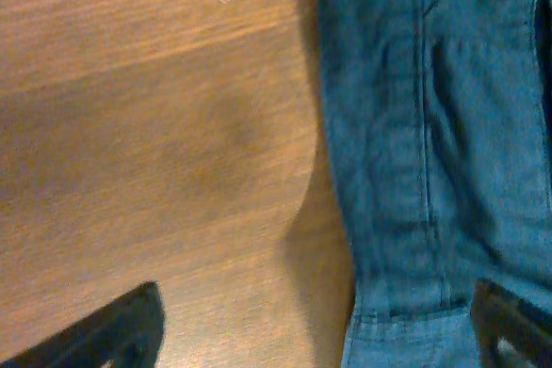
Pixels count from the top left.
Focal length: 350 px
Operator: Compute the distance along the gripper's forward axis from the finger tips to the navy cloth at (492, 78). Give it in millimetres.
Robot: 91
Operator: Could you work out how far sideways the hand needs to shift to line up with the navy cloth? Give it in millimetres. Count right as positive.
Robot: +80
Operator: Which vertical adjustment, up or down in the camera picture, aims the jaws straight at the navy cloth?
Robot: up
